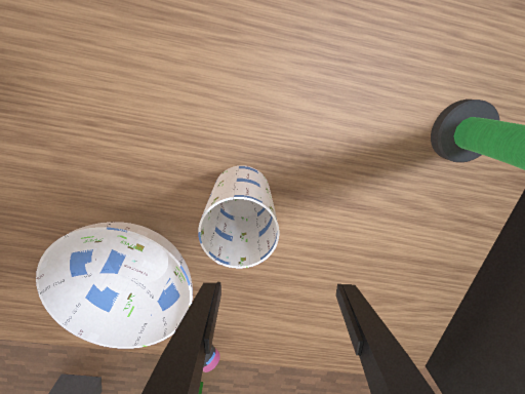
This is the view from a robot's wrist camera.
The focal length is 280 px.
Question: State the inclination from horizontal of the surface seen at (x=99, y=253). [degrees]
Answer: 43

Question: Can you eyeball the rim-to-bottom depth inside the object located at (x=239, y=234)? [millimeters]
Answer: 132

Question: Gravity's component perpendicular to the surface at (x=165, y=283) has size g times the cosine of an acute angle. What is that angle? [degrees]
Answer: 44

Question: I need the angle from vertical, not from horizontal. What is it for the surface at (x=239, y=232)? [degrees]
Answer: 1

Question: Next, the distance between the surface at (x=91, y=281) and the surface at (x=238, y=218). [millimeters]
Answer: 263

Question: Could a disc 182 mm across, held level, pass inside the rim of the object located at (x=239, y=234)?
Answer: nope

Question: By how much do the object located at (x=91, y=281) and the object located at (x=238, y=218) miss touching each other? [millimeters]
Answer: 62

